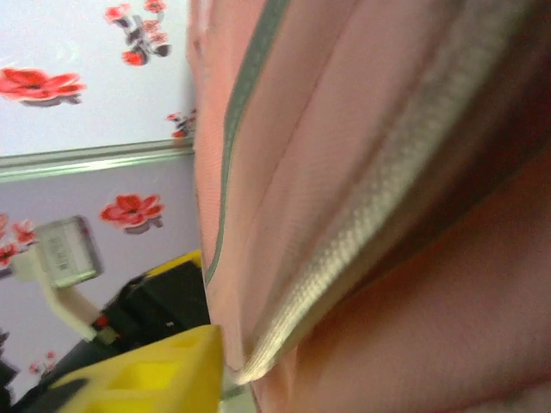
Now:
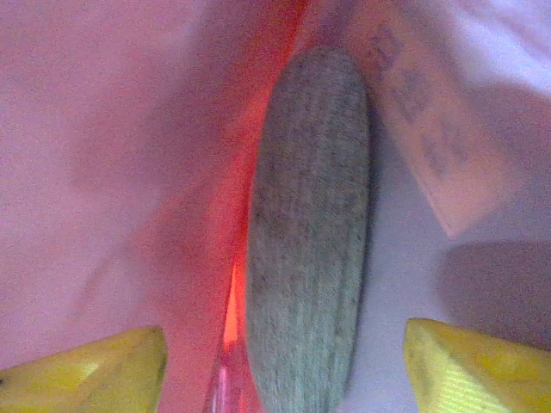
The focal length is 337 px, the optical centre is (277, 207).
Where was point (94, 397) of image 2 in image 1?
on the gripper
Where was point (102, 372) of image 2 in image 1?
on the gripper
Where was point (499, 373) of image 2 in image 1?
on the gripper
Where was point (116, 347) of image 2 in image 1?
on the gripper
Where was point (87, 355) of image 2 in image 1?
on the gripper
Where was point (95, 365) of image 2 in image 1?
on the gripper
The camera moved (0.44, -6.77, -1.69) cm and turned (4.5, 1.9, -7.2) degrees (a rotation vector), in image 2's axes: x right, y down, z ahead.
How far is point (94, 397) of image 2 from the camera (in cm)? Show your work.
Same point in image 1: it moves with the camera, so can't triangulate
Depth by eye ≈ 6.0 cm
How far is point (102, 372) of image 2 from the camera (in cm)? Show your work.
Same point in image 1: it moves with the camera, so can't triangulate
Depth by eye ≈ 6.6 cm
